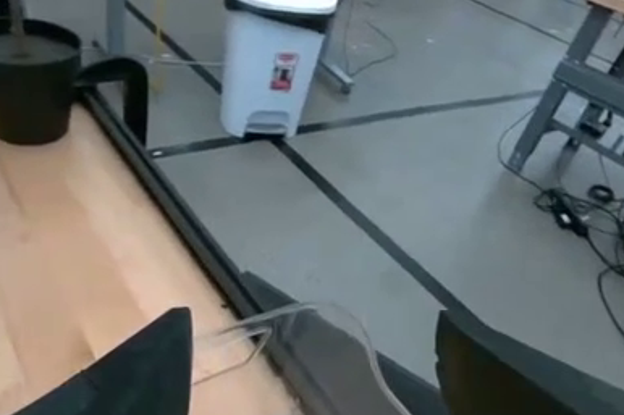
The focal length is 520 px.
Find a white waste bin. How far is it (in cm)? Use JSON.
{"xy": [278, 7], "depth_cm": 191.8}
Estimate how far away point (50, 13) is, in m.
2.990
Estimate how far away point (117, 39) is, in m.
2.523
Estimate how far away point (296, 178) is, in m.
2.164
